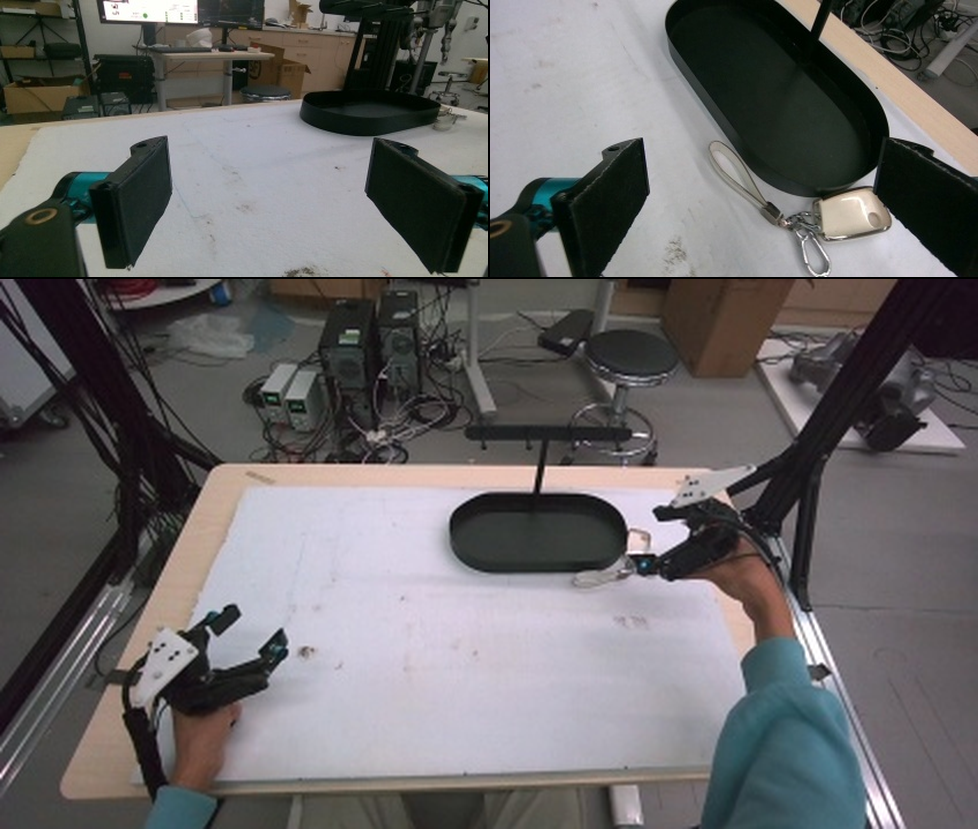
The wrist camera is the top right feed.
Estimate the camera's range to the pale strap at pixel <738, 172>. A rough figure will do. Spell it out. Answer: Twenty-three centimetres.
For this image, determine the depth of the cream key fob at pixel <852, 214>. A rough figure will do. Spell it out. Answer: Twenty-one centimetres.
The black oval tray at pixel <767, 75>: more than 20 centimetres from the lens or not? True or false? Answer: True.
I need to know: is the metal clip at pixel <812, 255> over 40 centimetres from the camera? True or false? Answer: False.
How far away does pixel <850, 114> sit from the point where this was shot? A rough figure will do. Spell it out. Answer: Twenty-eight centimetres.
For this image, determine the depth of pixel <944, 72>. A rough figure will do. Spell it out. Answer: One hundred twenty-nine centimetres.
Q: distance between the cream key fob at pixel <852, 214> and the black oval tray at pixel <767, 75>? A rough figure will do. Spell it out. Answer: Seventeen centimetres.
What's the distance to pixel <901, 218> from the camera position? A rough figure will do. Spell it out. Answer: Eight centimetres.
